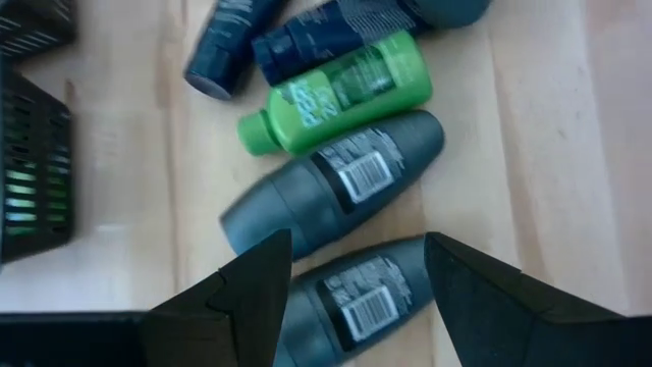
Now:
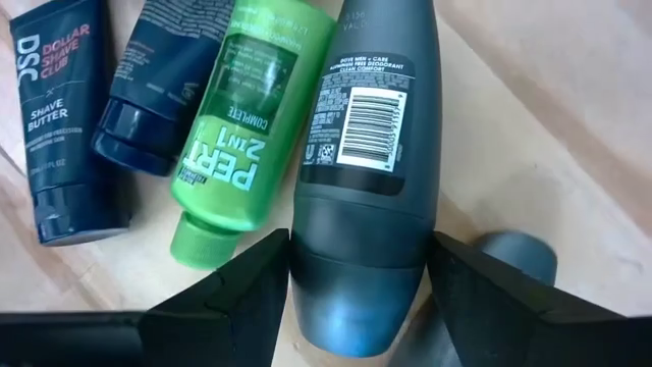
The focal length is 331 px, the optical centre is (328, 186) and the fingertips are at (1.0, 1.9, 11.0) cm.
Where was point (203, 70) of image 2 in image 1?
[341, 50]
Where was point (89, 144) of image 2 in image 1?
[250, 38]
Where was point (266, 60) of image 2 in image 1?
[378, 76]
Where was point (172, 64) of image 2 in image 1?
[331, 36]
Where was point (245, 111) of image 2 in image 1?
[342, 88]
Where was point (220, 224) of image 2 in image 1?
[278, 132]
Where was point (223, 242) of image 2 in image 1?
[269, 144]
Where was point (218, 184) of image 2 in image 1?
[295, 111]
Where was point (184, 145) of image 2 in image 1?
[297, 75]
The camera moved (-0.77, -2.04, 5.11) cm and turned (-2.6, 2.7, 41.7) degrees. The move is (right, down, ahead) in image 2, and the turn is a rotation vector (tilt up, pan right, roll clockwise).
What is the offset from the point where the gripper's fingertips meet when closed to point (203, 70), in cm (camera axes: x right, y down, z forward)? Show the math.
Match in image 1: (341, 50)
Lens distortion: small
With the camera's turn undone = (341, 50) rotated by (2.6, -2.7, -41.7) degrees = (225, 65)
Shift in x = 225 - 203 = 22 px
Pixels from centre = 225 - 328 = -103 px
Depth = (focal length · move right - pixels from centre · move ahead) / shift = (331 · (-0.77) - (-103) · 5.11) / 22 = (-254.87 - (-526.33)) / 22 = 271.46 / 22 = 12.3 cm
Right of the camera = (x - centre x) · depth / focal length = (203 - 328) · 12.3 / 331 = -4.6 cm
Down from the camera = (y - centre y) · depth / focal length = (70 - 186) · 12.3 / 331 = -4.3 cm
Offset = (right, down, depth) - fingertips = (-4.6, -4.3, 12.3) - (1.0, 1.9, 11.0) = (-5.6, -6.2, 1.3) cm
Between the fingers? no
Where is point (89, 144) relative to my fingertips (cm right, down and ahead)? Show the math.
Match in image 1: (250, 38)
Lens distortion: small
With the camera's turn undone = (250, 38) rotated by (2.6, -2.7, -41.7) degrees = (146, 117)
Shift in x = 146 - 89 = 57 px
Pixels from centre = 146 - 328 = -182 px
Depth = (focal length · move right - pixels from centre · move ahead) / shift = (331 · (-0.77) - (-182) · 5.11) / 57 = (-254.87 - (-930.02)) / 57 = 675.15 / 57 = 11.8 cm
Right of the camera ≈ -8.7 cm
Down from the camera ≈ -1.5 cm
Offset = (right, down, depth) - fingertips = (-8.7, -1.5, 11.8) - (1.0, 1.9, 11.0) = (-9.7, -3.4, 0.8) cm
Between the fingers? no
